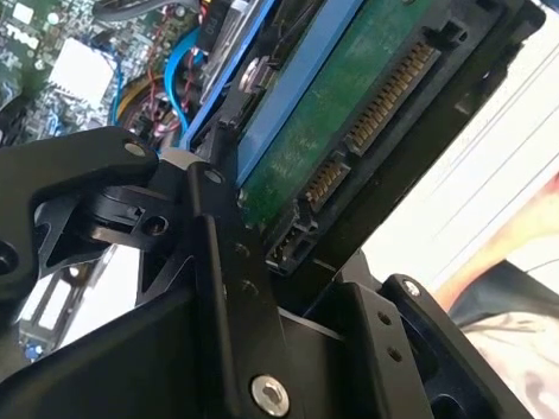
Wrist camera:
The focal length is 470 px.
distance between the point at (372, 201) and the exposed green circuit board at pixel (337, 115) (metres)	0.022
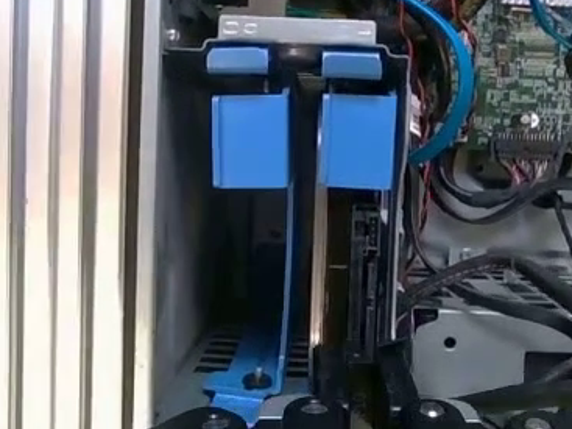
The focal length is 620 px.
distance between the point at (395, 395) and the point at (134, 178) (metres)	0.088
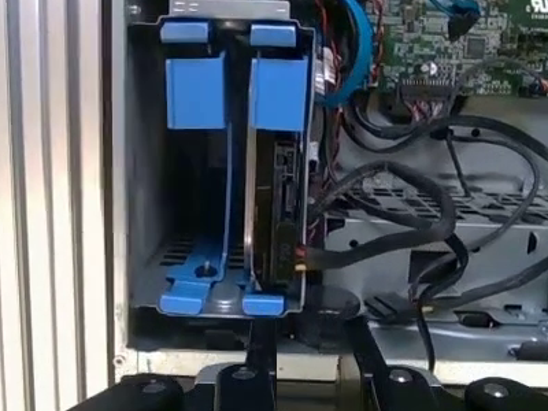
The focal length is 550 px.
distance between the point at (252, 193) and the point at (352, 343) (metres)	0.089
